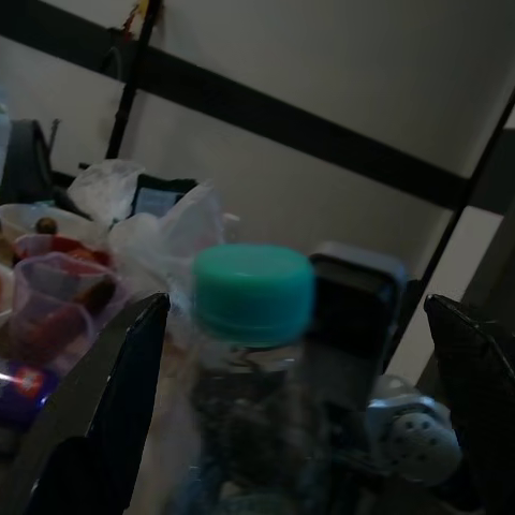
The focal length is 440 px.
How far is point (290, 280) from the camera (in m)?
0.10
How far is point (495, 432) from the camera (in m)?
0.08
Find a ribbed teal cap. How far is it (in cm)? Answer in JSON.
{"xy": [254, 290], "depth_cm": 9.4}
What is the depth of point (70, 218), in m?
0.81
